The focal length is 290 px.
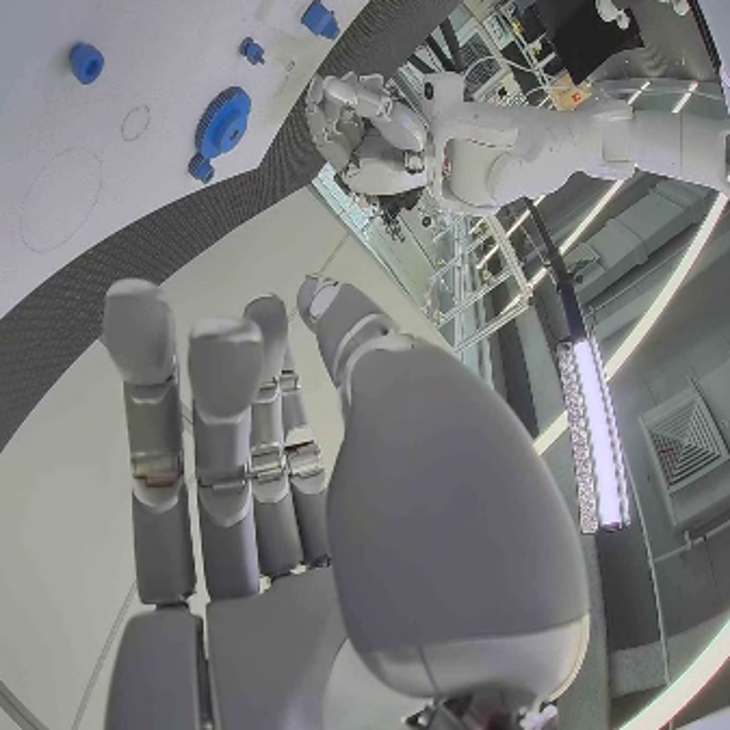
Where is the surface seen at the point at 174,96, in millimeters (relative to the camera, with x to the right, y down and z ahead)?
(-133, -157, 149)

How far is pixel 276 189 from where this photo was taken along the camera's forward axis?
553 millimetres

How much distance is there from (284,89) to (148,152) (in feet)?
0.57

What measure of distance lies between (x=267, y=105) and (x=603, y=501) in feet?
2.51

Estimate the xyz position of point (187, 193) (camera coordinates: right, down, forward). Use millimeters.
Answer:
(-189, -151, 261)

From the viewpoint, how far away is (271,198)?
569 millimetres

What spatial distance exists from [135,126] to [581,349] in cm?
79.8

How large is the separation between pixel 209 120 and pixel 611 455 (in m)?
0.77

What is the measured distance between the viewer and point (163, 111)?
150 mm

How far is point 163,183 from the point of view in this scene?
0.21 meters

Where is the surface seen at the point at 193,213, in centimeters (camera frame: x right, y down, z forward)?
(-21.3, -15.7, 31.2)

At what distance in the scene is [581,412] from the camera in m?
0.54

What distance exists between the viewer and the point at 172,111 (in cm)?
15.9

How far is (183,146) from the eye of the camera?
0.661 ft

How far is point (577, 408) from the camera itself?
1.798 ft

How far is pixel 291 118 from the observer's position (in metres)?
0.35

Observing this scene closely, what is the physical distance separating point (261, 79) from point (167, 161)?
0.11m
